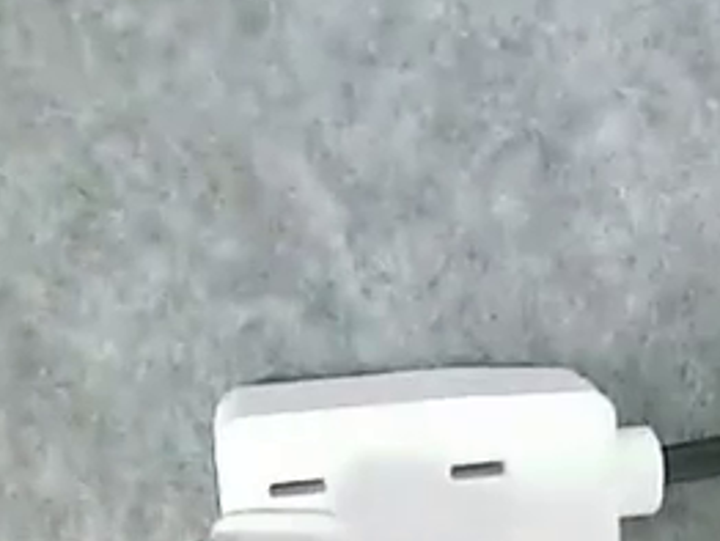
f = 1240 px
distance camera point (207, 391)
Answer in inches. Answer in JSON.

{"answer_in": 6.5}

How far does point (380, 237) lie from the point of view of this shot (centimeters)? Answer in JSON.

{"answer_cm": 16.5}

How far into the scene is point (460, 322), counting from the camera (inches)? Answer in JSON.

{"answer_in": 6.6}

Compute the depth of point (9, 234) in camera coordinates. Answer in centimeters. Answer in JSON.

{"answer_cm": 16.2}

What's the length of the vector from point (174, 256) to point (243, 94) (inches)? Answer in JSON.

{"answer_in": 0.9}

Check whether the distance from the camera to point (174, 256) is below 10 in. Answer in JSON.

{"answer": true}

